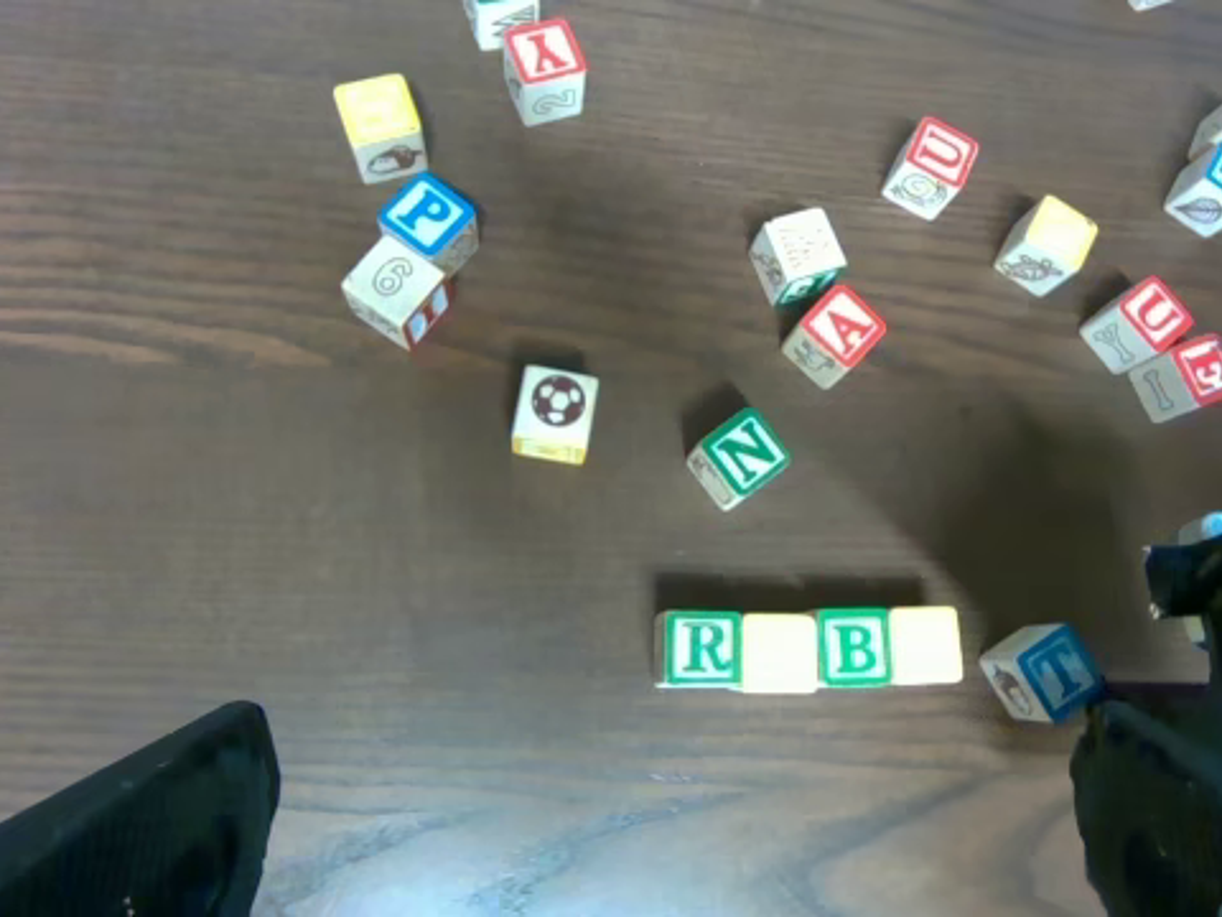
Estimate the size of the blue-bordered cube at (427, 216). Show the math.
Physical size ~ 3.8 cm
Edge pixels: (395, 195), (475, 249)
Size in the image = sqrt((475 - 395)**2 + (249 - 195)**2) = 97 px
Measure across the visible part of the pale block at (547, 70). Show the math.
Physical size ~ 3.5 cm
Edge pixels: (508, 80), (585, 61)
Size in the image = sqrt((585 - 508)**2 + (80 - 61)**2) = 79 px
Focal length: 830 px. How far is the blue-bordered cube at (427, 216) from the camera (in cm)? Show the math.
Distance = focal length * physical size / size in the image = 830 * 3.8 / 97 = 32.5 cm
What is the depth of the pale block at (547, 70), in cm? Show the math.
Distance = focal length * physical size / size in the image = 830 * 3.5 / 79 = 36.8 cm
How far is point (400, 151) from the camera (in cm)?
35.7
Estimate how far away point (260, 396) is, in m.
0.342
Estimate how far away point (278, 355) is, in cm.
34.7
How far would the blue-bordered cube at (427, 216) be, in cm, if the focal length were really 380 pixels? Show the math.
Distance = focal length * physical size / size in the image = 380 * 3.8 / 97 = 14.9 cm
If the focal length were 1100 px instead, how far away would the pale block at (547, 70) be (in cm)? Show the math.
Distance = focal length * physical size / size in the image = 1100 * 3.5 / 79 = 48.7 cm
